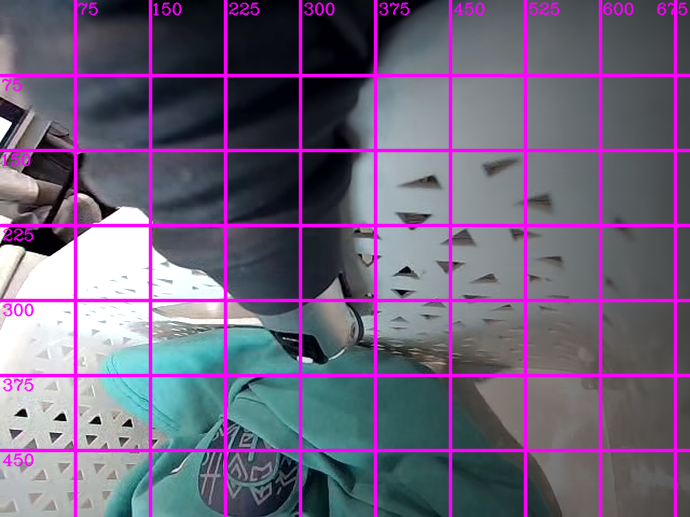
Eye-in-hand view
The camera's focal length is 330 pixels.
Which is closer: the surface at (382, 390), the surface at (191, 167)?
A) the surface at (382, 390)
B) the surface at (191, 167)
B) the surface at (191, 167)
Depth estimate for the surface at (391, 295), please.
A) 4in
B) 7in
A) 4in
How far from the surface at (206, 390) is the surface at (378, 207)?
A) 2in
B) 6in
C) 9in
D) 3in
B) 6in
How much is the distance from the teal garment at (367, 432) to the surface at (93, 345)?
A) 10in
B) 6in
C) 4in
B) 6in
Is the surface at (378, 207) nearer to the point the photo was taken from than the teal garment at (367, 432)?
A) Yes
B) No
A) Yes
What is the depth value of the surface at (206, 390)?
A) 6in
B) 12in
A) 6in
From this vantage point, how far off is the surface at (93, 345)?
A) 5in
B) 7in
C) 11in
B) 7in
